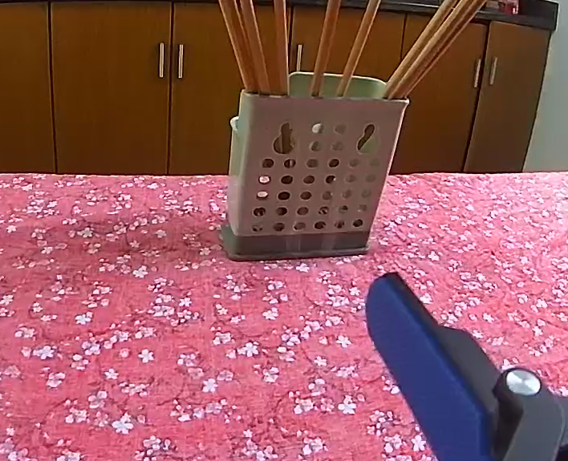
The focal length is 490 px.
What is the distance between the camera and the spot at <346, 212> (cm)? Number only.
41.7
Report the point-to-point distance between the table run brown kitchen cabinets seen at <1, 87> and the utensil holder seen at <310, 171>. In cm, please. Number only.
134.7
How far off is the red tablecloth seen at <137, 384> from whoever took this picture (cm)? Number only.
27.7
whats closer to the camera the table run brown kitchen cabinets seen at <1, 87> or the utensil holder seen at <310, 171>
utensil holder
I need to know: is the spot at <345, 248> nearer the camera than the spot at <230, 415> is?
no
